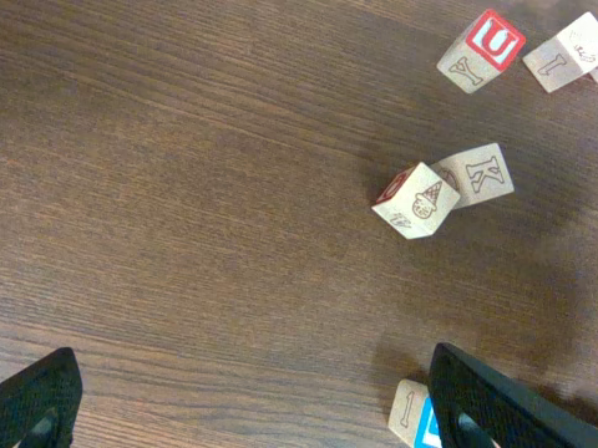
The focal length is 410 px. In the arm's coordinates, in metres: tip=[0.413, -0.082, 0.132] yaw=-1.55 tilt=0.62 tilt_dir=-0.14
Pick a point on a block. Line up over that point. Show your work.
Block: pixel (487, 45)
Where the gripper would land: (227, 321)
Error right in the image ~ 0.150 m
Error up in the image ~ 0.164 m
Image right, in the arm's axes = (cos(yaw), sin(yaw)) = (cos(-1.55), sin(-1.55)) = (0.021, -1.000)
Image up, in the arm's axes = (-sin(yaw), cos(yaw)) = (1.000, 0.021)
Move = error right * image right + error up * image up = 0.150 * (0.021, -1.000) + 0.164 * (1.000, 0.021) = (0.167, -0.147) m
Target = tip + move = (0.413, -0.082) + (0.167, -0.147) = (0.580, -0.229) m
Distance to move = sqrt(0.167**2 + (-0.147)**2) = 0.222 m
Lined up before the move (within 0.02 m)? 0.222 >= 0.02, so no
